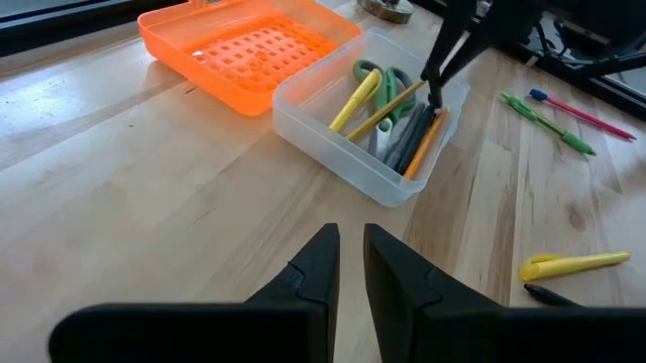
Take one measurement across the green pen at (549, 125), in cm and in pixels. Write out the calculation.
Real size ≈ 14.1 cm
Edge pixels: (501, 94), (593, 154)
Apparent size = √((593 − 501)² + (154 − 94)²) = 110 px
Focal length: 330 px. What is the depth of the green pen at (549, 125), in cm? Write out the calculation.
Depth = focal length × real size ÷ apparent size = 330 × 14.1 ÷ 110 = 42.3 cm
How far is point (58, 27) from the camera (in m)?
0.267
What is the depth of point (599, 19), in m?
0.207
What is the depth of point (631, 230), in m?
0.339
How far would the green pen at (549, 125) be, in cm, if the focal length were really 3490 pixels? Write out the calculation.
Depth = focal length × real size ÷ apparent size = 3490 × 14.1 ÷ 110 = 447.4 cm
